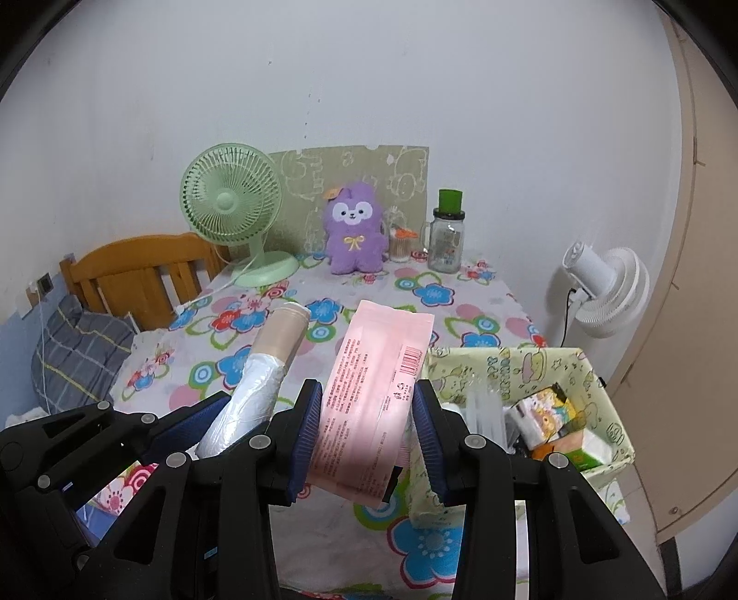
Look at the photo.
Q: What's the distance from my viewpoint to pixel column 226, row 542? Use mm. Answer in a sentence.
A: I'd say 41 mm.
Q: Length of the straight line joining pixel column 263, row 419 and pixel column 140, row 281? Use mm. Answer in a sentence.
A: The distance is about 1008 mm.
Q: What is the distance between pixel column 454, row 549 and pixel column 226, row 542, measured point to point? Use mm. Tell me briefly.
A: 248 mm
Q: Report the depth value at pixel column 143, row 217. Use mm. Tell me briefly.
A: About 671 mm from the camera.
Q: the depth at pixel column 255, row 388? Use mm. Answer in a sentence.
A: The camera is 125 mm from pixel column 255, row 388.
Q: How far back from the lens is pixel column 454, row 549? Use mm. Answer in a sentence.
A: The depth is 187 mm.
